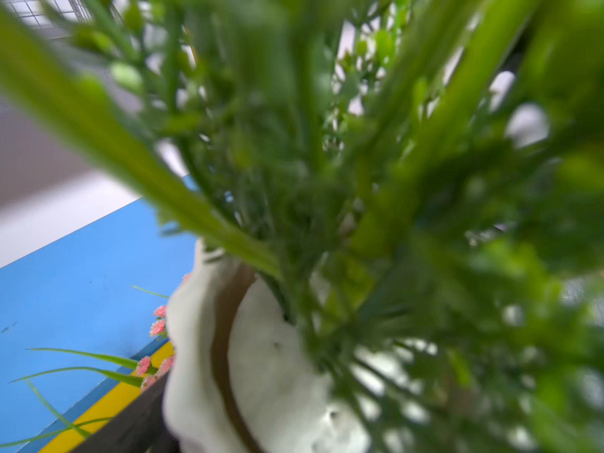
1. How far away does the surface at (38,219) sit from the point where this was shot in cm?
43.2 cm.
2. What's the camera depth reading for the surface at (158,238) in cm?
28.8 cm.
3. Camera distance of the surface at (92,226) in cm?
32.0 cm.
